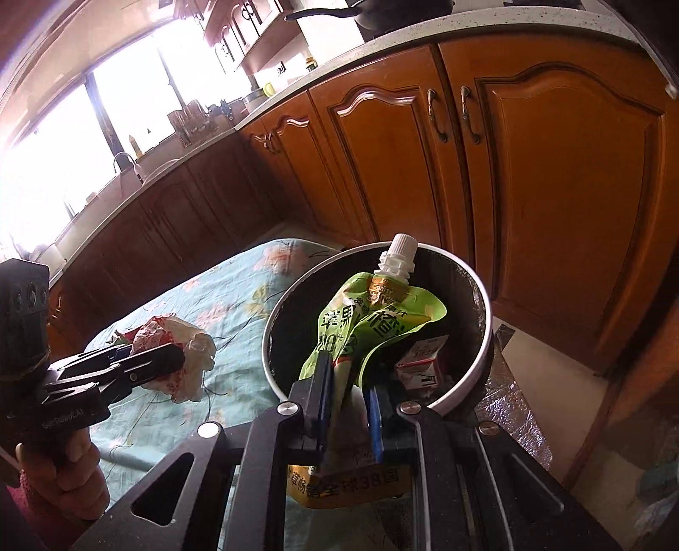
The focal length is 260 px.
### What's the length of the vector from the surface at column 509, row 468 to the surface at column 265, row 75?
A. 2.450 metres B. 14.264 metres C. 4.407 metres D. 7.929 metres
A

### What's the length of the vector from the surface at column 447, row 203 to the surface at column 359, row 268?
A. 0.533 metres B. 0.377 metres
B

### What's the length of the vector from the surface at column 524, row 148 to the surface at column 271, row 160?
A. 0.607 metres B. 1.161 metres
B

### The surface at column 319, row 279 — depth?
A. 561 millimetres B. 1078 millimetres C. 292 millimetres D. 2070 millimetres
C

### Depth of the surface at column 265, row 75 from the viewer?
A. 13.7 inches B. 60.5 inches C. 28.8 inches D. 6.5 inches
B

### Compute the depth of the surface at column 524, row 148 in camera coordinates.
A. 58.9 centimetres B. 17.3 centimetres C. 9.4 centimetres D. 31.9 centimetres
D

